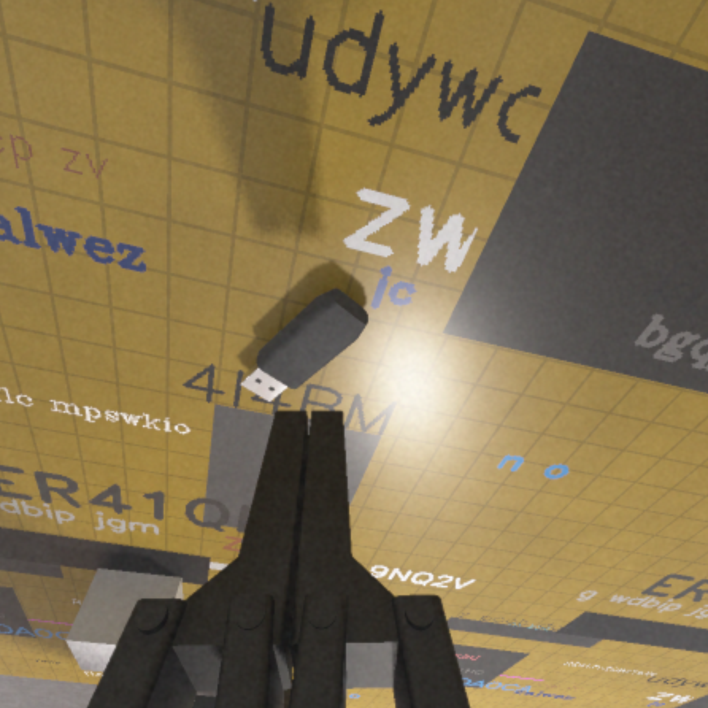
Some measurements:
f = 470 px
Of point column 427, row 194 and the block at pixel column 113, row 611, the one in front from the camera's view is point column 427, row 194.
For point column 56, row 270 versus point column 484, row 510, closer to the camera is point column 56, row 270.
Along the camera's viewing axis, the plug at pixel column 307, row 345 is 0.14 meters out.
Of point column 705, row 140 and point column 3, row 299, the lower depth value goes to point column 705, row 140.
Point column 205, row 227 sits 0.13 meters from the camera.
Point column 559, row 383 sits 0.16 meters from the camera.
